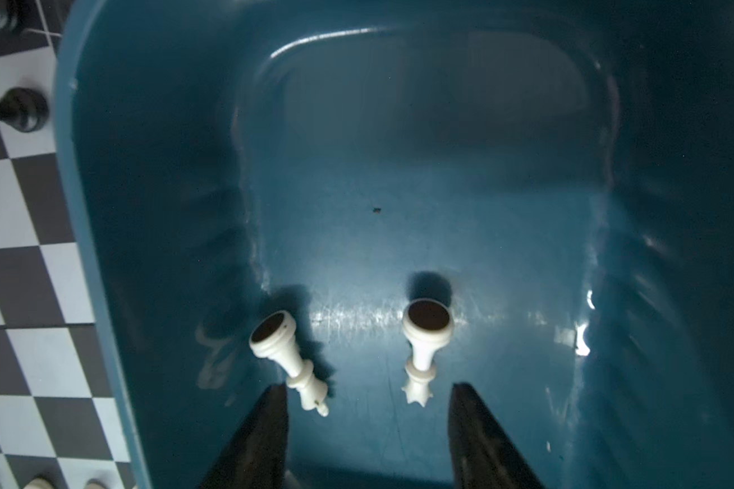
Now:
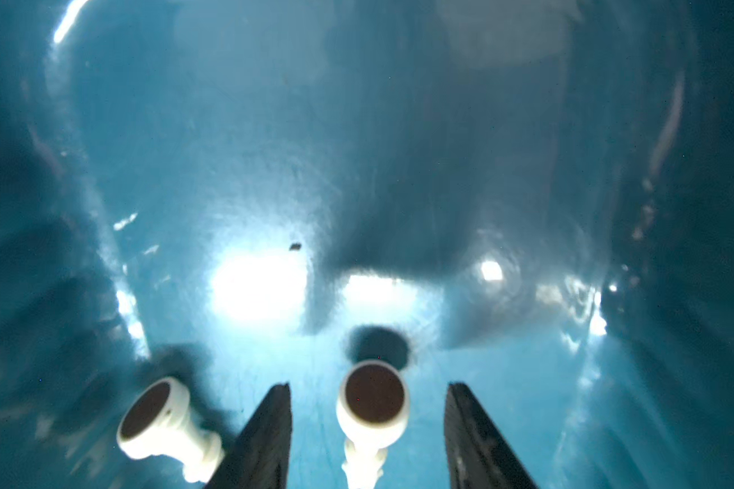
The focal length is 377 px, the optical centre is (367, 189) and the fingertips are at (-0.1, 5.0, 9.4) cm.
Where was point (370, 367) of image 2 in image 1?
[423, 301]
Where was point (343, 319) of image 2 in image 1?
[406, 266]
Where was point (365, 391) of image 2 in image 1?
[422, 312]
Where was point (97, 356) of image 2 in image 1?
[239, 288]
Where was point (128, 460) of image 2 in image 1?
[254, 358]
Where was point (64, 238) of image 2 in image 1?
[235, 201]
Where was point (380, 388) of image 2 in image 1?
[433, 311]
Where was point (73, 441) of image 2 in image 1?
[217, 345]
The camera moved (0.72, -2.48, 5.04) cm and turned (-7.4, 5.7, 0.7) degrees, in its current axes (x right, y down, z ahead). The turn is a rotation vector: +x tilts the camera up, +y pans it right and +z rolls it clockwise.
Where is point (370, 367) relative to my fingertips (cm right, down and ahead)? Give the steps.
Match in image 1: (423, 301)
Lens distortion: small
Without the rotation = (423, 301) rotated by (7.4, -5.7, -0.7) degrees = (385, 248)
Parallax in y = 248 - 367 = -119 px
Pixels from centre = 248 - 189 = 59 px
Depth = (focal length × move down - pixels from centre × move ahead) / parallax = (377 × (-2.48) - 59 × 5.04) / (-119) = (-934.96 - 297.36) / (-119) = -1232.32 / (-119) = 10.4 cm
Right of the camera ≈ 0.1 cm
Down from the camera ≈ 4.5 cm
From the fingertips = (right, down, depth) - fingertips = (0.1, 4.5, 10.4) - (-0.1, 5.0, 9.4) = (0.2, -0.5, 1.0) cm
Is that point where the fingertips would close? maybe
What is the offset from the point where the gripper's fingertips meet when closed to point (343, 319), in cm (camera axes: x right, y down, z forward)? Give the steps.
Match in image 1: (406, 266)
Lens distortion: small
Without the rotation = (406, 266) rotated by (7.4, -5.7, -0.7) degrees = (369, 216)
Parallax in y = 216 - 319 = -103 px
Pixels from centre = 216 - 189 = 27 px
Depth = (focal length × move down - pixels from centre × move ahead) / parallax = (377 × (-2.48) - 27 × 5.04) / (-103) = (-934.96 - 136.08) / (-103) = -1071.04 / (-103) = 10.4 cm
Right of the camera ≈ -0.7 cm
Down from the camera ≈ 3.3 cm
From the fingertips = (right, down, depth) - fingertips = (-0.7, 3.3, 10.4) - (-0.1, 5.0, 9.4) = (-0.6, -1.7, 1.0) cm
Is that point where the fingertips would close? no
